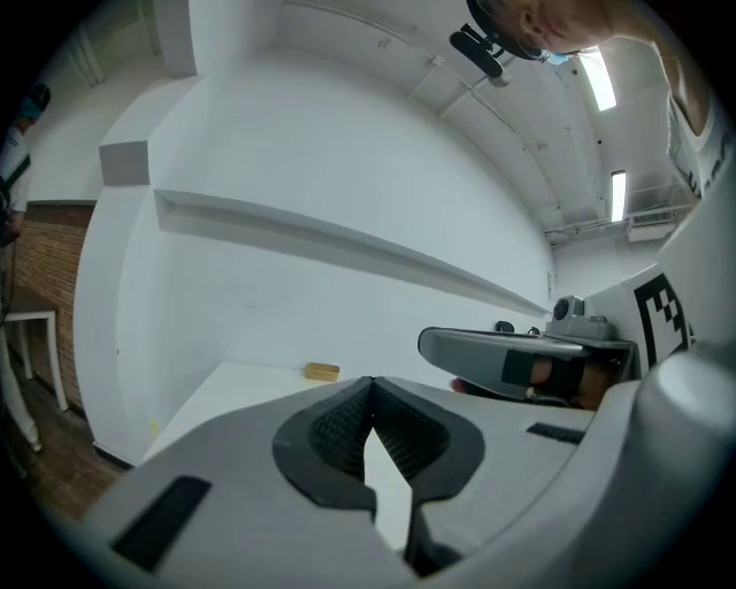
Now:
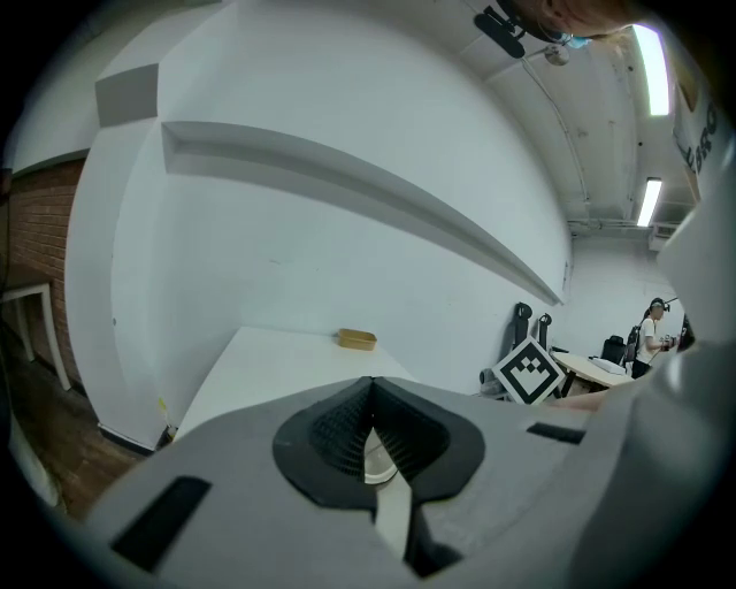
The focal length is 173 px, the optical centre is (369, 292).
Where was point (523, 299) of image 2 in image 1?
[503, 317]
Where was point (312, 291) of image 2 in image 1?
[282, 330]
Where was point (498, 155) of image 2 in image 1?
[455, 187]
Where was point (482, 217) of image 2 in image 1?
[439, 249]
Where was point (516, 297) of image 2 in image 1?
[496, 316]
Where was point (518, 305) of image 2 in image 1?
[498, 324]
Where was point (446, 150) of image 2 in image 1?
[396, 193]
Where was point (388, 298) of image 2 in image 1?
[353, 333]
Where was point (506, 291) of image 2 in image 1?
[483, 313]
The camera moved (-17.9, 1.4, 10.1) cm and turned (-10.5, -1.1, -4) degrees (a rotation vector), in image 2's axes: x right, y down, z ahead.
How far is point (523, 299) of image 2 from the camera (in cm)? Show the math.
Match in image 1: (503, 317)
Lens distortion: too large to triangulate
Depth by eye ≈ 162.0 cm
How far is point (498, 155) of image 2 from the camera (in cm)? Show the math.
Match in image 1: (455, 187)
Lens distortion: too large to triangulate
Depth by eye ≈ 91.0 cm
